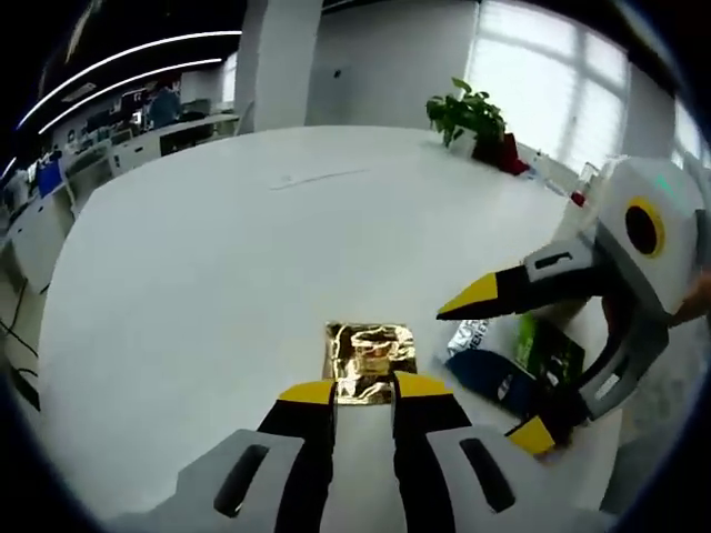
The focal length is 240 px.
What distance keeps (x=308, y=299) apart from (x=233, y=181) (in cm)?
30.4

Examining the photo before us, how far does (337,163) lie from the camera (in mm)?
471

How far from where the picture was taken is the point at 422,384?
0.280 ft

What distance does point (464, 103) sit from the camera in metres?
0.719

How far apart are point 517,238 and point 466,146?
28.01 inches

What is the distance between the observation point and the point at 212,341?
0.140 meters

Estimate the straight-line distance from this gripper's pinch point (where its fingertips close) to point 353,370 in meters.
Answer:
0.025

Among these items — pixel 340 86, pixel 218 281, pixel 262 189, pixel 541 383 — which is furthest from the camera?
pixel 340 86

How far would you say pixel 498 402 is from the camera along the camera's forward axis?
0.126m

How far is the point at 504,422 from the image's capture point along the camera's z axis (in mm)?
115

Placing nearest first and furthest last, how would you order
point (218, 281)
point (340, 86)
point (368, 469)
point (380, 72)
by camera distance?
point (368, 469)
point (218, 281)
point (380, 72)
point (340, 86)

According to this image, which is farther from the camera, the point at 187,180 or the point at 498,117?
the point at 498,117

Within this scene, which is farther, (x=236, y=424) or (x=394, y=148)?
(x=394, y=148)

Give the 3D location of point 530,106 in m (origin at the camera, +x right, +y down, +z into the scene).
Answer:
(1.635, -1.543, 1.401)

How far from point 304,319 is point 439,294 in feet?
0.396

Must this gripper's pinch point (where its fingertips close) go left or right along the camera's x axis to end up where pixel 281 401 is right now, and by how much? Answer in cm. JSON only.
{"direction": "left", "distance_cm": 2.7}

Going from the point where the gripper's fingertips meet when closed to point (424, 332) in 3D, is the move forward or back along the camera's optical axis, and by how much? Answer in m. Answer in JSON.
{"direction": "forward", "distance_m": 0.049}

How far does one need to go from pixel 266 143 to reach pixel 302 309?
0.617m

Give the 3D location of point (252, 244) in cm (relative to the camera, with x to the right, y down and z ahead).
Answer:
(-11.3, -2.3, 22.8)

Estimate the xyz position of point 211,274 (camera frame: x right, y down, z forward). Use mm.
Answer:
(-138, 8, 188)

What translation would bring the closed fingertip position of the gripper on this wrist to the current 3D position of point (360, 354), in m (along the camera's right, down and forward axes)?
(0.003, 0.009, 0.028)

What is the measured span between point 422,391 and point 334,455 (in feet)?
0.231

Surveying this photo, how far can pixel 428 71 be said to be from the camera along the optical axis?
183.6 centimetres

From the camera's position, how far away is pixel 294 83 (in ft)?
6.772

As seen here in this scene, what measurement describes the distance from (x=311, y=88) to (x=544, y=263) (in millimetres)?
3826

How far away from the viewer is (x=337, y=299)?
0.621 ft

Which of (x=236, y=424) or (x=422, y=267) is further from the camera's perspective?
(x=422, y=267)
